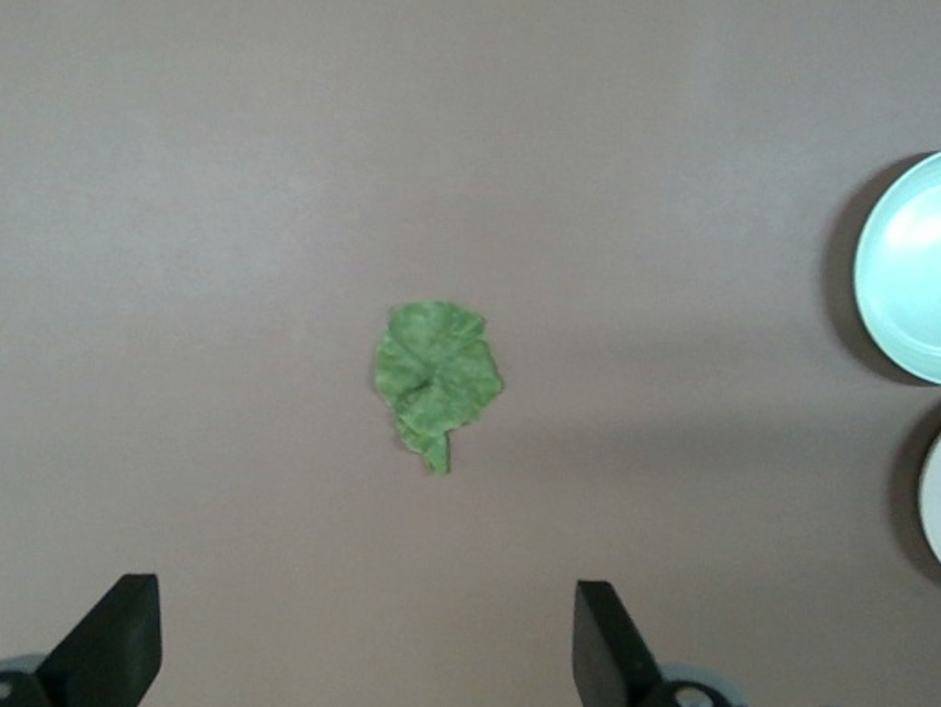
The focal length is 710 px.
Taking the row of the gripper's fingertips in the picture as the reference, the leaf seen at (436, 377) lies above it.
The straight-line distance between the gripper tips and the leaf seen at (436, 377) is 0.447 metres.
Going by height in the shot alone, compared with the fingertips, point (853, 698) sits lower.
